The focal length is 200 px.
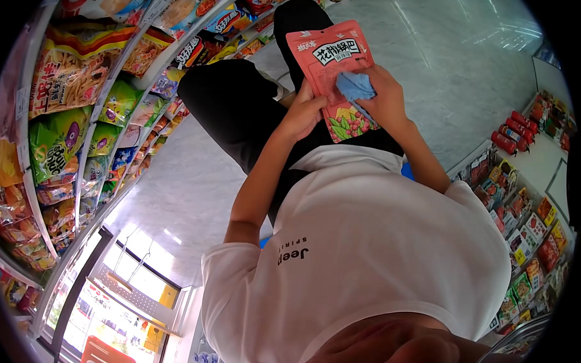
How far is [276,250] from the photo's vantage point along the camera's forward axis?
0.913 feet

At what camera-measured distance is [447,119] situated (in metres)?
1.128

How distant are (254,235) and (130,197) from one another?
1.808 m

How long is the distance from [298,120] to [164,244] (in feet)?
7.536

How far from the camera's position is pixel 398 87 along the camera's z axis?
0.962 feet

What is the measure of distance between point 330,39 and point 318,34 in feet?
0.098

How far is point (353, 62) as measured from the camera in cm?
32.5

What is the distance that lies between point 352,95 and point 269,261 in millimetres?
300

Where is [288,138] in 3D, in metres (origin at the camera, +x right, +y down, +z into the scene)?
(-0.004, -0.082, 0.367)

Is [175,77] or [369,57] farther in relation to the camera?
[175,77]

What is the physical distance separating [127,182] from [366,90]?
1.414 meters

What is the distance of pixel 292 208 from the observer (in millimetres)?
360

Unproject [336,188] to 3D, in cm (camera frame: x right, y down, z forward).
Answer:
(7.9, 1.2, 32.9)

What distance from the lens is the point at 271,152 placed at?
376 mm

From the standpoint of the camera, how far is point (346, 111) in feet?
1.190

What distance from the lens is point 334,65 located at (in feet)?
1.081

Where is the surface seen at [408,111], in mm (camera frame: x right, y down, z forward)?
(777, -458, 1060)

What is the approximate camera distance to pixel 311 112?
34.4 cm

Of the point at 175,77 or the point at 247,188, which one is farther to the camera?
the point at 175,77

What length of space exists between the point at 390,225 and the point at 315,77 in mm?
299
